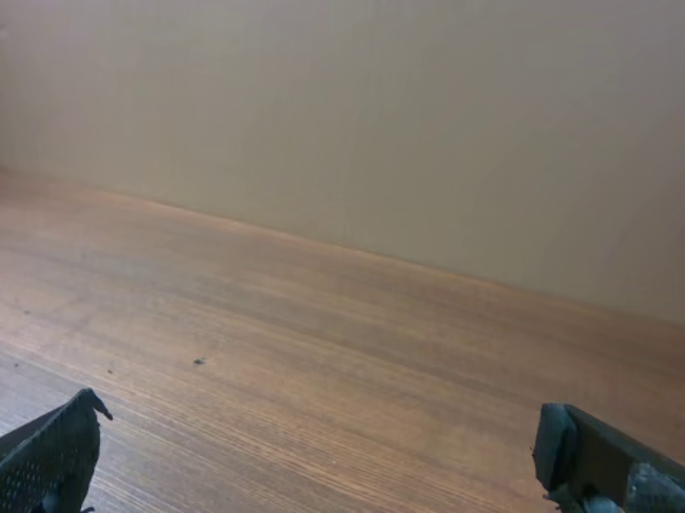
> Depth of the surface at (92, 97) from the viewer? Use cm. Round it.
73
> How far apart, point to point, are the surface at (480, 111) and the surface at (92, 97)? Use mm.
602
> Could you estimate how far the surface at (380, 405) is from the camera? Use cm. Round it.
38
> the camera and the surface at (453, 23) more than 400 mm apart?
Yes.
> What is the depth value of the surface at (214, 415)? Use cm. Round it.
35
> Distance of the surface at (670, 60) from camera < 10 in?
No.
